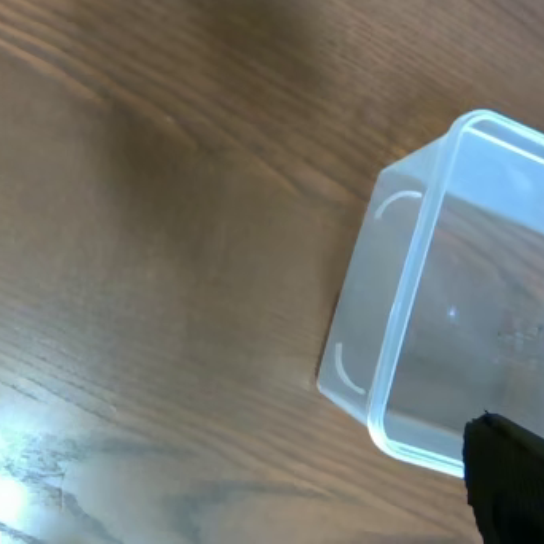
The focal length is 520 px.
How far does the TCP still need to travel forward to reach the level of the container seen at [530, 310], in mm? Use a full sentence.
Along the tool axis, the container seen at [530, 310] sits beyond the tool tip by 259 mm.
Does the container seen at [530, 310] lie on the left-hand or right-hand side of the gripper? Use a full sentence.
To center on the container seen at [530, 310], the arm must translate right.
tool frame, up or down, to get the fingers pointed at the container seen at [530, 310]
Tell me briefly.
It's down.
